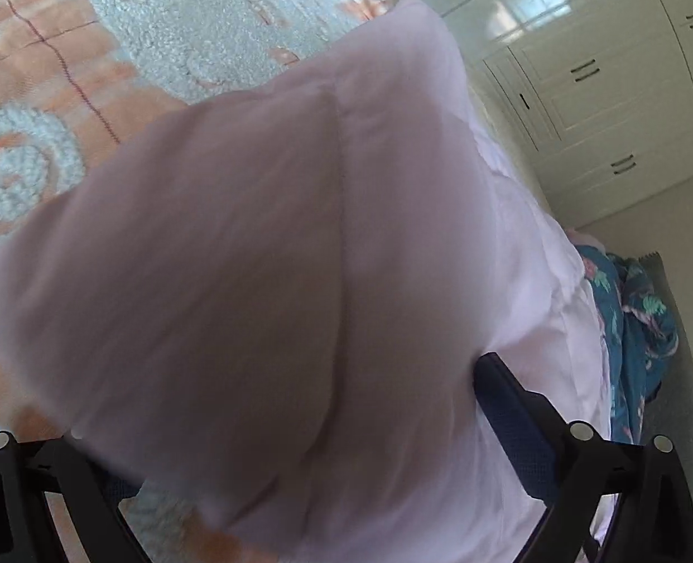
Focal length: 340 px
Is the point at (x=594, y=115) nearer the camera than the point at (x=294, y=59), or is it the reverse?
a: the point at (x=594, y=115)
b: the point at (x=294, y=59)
b: the point at (x=294, y=59)

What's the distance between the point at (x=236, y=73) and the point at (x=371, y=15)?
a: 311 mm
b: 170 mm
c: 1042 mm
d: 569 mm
a: 311 mm

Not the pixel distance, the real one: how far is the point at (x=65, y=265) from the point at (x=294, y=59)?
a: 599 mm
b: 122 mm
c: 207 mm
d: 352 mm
c: 207 mm

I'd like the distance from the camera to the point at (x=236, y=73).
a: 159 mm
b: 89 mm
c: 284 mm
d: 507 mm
a: 159 mm

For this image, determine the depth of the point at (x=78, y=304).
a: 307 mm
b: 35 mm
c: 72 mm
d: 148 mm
c: 72 mm

